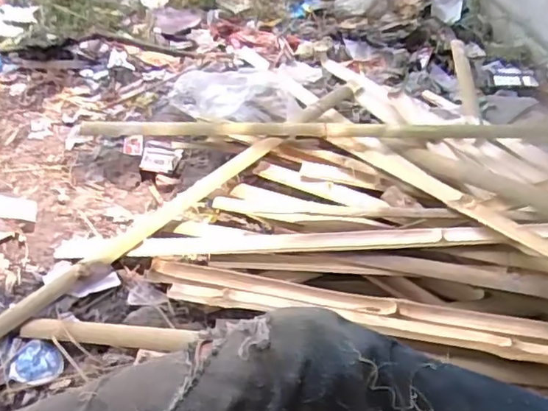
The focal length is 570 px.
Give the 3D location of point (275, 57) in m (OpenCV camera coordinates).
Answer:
(0.004, -0.377, 1.509)

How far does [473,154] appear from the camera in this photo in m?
1.171

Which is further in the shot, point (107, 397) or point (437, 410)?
point (437, 410)

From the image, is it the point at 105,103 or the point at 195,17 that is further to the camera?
the point at 195,17

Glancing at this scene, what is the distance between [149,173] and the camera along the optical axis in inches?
44.27

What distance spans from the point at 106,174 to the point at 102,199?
67mm

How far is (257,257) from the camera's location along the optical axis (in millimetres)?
925

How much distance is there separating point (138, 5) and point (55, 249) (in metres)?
0.808

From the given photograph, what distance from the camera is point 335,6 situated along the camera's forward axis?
5.473 ft

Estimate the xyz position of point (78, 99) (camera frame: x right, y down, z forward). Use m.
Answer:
(-0.427, -0.227, 1.290)

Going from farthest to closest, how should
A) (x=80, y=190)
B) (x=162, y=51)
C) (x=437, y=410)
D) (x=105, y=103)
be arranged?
(x=162, y=51) > (x=105, y=103) > (x=80, y=190) > (x=437, y=410)

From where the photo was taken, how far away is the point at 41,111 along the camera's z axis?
1.250 metres

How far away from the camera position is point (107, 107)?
1.283 meters

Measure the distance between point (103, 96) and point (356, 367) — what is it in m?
0.993

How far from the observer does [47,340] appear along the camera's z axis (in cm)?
84.2

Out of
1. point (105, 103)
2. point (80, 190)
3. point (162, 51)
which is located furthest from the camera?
point (162, 51)

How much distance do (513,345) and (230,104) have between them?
770mm

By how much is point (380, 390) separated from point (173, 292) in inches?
18.25

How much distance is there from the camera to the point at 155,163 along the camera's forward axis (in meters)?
1.147

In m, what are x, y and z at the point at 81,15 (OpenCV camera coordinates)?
(-0.484, -0.473, 1.504)

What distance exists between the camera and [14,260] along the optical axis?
0.950m

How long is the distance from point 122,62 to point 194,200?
0.507 metres

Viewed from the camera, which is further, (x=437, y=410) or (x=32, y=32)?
(x=32, y=32)
